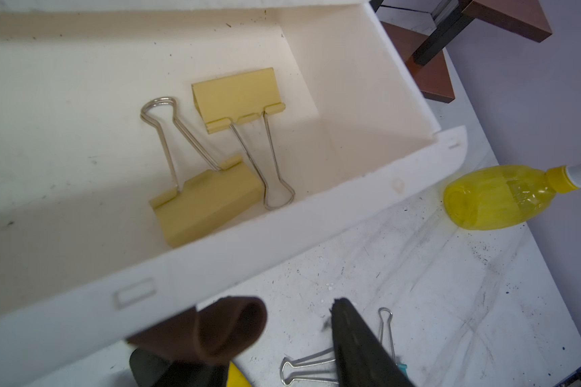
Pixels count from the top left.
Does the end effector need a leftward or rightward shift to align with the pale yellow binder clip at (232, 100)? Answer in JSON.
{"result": "left"}
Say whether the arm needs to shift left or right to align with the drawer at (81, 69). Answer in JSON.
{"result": "left"}
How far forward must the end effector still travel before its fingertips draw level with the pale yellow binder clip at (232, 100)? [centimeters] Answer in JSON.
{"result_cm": 7.8}
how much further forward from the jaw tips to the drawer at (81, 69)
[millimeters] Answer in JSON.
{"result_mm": 67}
